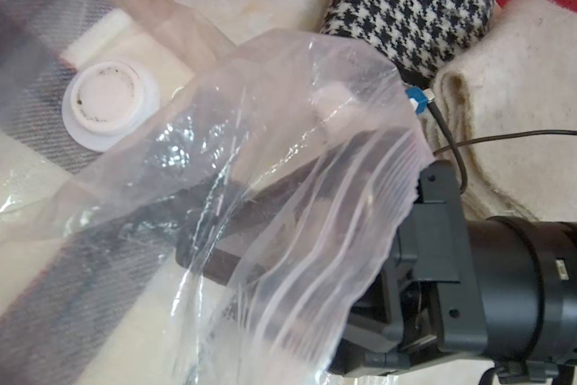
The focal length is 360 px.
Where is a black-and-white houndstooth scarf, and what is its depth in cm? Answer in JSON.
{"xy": [413, 0], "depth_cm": 34.8}
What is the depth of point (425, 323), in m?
0.126
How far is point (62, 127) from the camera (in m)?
0.187
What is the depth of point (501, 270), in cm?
13.4
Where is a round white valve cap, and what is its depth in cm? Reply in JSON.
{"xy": [113, 97], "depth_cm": 19.0}
